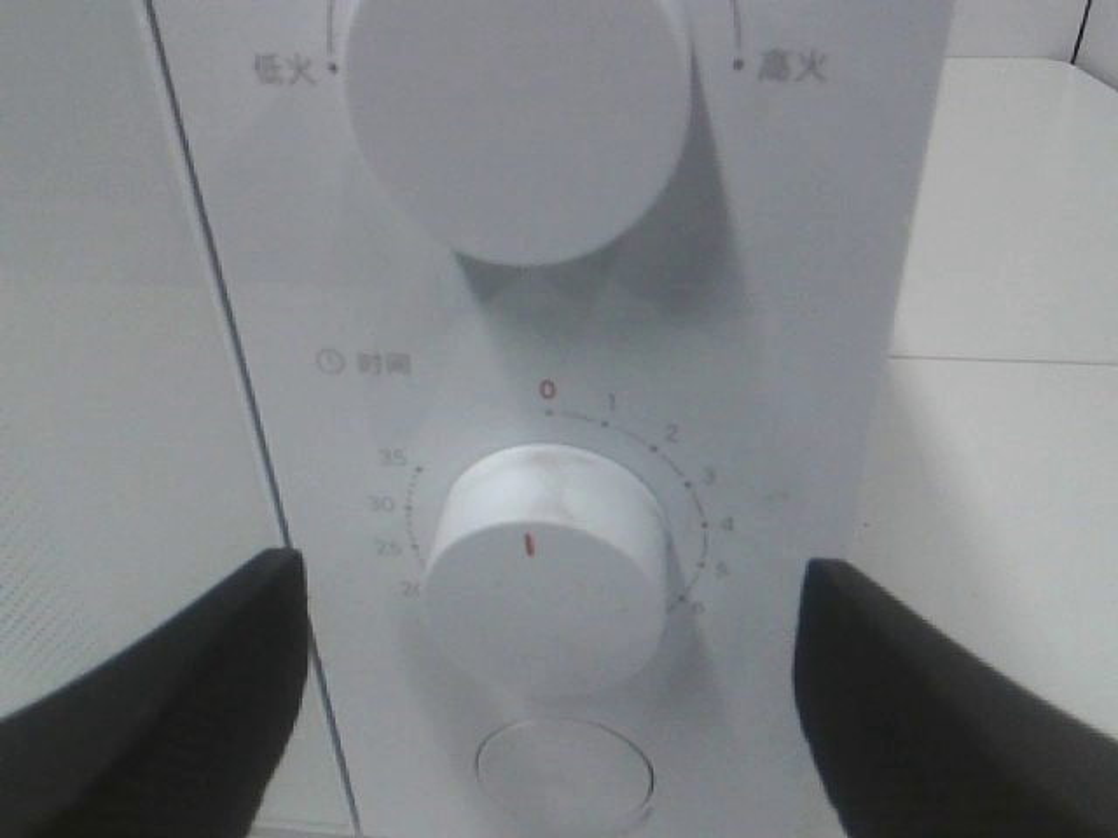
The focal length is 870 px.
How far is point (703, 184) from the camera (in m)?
0.105
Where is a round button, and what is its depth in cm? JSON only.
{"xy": [563, 769], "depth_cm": 16.9}
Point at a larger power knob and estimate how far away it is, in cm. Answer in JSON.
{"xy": [517, 103], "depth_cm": 8.7}
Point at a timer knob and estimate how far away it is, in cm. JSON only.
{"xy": [547, 566], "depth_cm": 12.1}
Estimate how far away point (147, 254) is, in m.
0.118
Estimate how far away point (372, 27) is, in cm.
8.5
